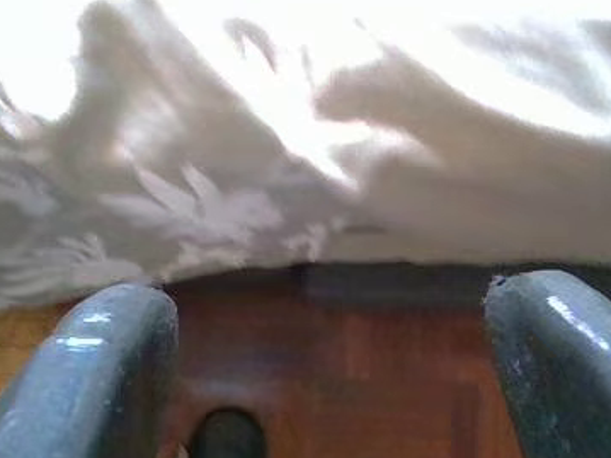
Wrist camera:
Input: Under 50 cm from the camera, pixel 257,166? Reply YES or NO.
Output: YES
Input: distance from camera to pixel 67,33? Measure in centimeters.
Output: Depth: 24 cm.
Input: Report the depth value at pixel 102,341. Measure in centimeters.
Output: Somewhere near 7 cm.
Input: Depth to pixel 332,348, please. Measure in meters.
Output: The depth is 0.67 m.
